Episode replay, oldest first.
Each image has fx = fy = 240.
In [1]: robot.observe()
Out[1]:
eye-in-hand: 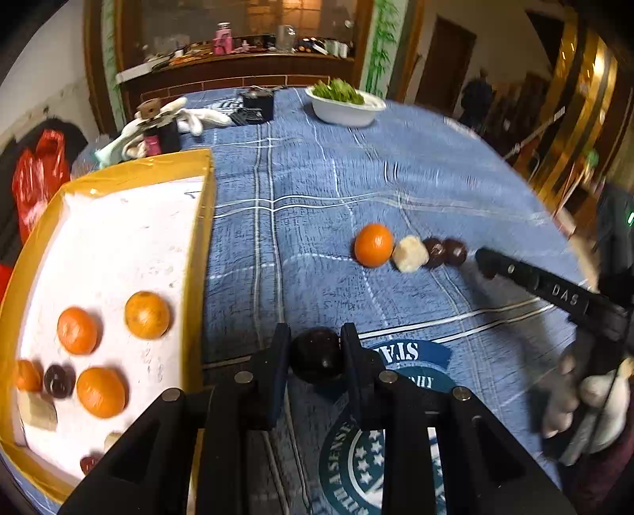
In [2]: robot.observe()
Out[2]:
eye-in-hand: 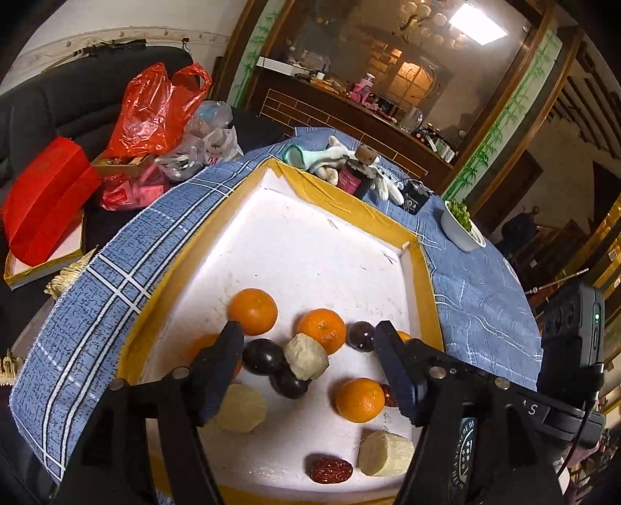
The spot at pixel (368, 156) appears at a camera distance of 33.4 cm.
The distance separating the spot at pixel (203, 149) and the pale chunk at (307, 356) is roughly 81.8 cm.
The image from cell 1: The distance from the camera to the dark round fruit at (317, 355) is 10.6 cm.
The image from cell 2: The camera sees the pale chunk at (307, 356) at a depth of 13.8 cm.
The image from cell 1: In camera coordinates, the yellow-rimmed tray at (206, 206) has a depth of 18.6 cm.
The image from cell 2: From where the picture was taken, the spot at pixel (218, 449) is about 10.4 cm away.
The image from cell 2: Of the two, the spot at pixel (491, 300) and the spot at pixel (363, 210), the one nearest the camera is the spot at pixel (363, 210).
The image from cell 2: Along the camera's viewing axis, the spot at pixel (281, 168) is 27.6 cm out.
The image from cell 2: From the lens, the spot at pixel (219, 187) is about 24.6 cm away.
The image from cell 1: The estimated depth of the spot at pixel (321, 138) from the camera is 33.3 cm.
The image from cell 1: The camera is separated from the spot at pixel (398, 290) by 18.6 cm.
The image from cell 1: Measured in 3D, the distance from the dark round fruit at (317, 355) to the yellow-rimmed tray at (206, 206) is 15.2 cm.
